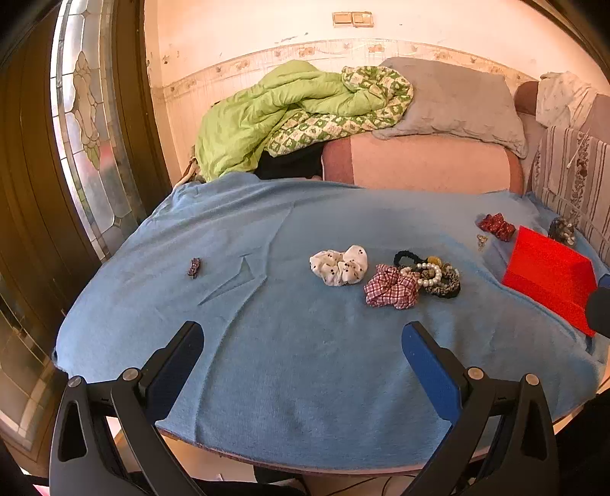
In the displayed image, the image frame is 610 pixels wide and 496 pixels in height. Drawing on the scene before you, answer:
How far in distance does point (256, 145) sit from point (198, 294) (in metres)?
0.600

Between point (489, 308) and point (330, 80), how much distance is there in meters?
0.834

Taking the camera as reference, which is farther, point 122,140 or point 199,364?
point 122,140

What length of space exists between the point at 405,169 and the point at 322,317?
2.009 feet

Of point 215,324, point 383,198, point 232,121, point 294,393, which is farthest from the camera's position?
point 232,121

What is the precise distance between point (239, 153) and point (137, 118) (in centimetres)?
67.9

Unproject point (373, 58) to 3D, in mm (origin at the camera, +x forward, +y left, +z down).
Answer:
(689, -293, -820)

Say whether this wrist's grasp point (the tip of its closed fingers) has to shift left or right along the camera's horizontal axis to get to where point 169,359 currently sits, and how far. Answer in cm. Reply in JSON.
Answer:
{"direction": "left", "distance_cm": 5.0}

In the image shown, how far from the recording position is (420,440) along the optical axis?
151 millimetres

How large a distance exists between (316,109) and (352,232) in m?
0.509

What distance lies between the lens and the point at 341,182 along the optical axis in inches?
29.55

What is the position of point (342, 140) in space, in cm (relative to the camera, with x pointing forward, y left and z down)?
(70.9, -13.1, -38.0)

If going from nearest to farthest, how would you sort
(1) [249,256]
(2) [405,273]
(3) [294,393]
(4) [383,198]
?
(3) [294,393] → (2) [405,273] → (1) [249,256] → (4) [383,198]

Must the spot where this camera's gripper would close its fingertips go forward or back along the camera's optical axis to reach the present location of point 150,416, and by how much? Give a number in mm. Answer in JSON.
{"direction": "back", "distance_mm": 80}

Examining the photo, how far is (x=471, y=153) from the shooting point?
0.611 meters

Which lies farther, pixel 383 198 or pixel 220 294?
pixel 383 198

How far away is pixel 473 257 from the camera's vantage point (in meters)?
0.358

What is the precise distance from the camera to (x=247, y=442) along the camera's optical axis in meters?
0.172

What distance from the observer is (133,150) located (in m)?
0.817

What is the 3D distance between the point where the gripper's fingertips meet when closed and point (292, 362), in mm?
143

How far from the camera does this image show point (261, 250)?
0.441 metres

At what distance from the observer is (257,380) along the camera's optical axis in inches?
8.93

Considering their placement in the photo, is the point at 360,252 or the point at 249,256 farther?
the point at 249,256

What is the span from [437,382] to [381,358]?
0.609 ft

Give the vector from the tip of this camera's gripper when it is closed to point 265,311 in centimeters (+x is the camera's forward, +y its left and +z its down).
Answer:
(18.1, 5.1, 4.3)

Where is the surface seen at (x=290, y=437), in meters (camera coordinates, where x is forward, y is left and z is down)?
(0.176, 0.012, 0.177)

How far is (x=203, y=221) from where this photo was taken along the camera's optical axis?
55.0cm
